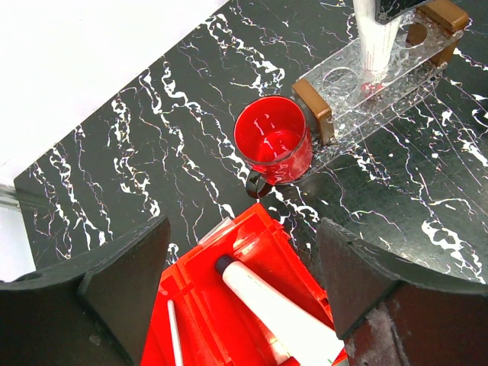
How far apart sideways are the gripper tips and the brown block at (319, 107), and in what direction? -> Roughly 3 inches right for the brown block at (319, 107).
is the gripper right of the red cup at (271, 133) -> No
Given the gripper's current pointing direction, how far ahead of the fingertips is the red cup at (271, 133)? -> Looks like 10 inches.
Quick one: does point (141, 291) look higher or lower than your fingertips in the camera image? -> In the camera image, point (141, 291) appears lower than the fingertips.
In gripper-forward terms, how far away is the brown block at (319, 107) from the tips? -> 8 inches or so.
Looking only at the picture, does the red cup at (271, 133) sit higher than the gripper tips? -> Yes.
